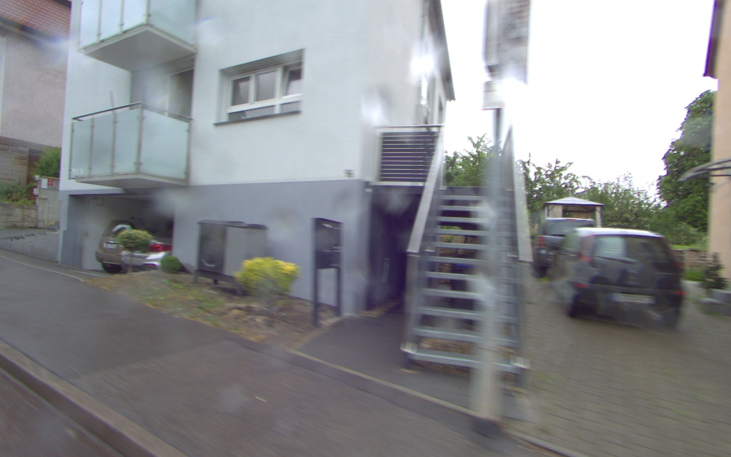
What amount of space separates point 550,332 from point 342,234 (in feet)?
11.2

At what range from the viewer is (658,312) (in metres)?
6.47

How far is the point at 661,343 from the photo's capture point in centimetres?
542

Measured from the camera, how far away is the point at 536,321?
6.38 metres

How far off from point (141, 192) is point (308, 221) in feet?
16.8

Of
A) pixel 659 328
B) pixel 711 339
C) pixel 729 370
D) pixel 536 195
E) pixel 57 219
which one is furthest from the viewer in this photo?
pixel 536 195

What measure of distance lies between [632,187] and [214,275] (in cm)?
3430

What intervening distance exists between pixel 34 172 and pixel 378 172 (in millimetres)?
15966

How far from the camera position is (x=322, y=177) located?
684 cm

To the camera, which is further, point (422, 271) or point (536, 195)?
point (536, 195)

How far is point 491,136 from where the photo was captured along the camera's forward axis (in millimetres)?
3005

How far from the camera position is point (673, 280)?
19.3ft

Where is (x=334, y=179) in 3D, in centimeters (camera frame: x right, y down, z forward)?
(-50, -76, 669)

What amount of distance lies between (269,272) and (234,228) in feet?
6.52

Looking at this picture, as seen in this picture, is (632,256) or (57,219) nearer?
(632,256)

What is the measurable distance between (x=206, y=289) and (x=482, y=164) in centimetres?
3057

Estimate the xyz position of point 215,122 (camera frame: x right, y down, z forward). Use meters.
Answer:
(-3.02, -2.05, 8.40)

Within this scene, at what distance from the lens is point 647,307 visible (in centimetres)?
597

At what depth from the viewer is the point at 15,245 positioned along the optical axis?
10.9 metres

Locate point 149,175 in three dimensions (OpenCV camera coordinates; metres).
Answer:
(-4.16, -0.97, 7.99)

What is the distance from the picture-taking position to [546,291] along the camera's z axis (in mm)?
8672

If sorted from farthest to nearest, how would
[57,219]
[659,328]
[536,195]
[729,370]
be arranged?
1. [536,195]
2. [57,219]
3. [659,328]
4. [729,370]

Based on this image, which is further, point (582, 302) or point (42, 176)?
point (42, 176)
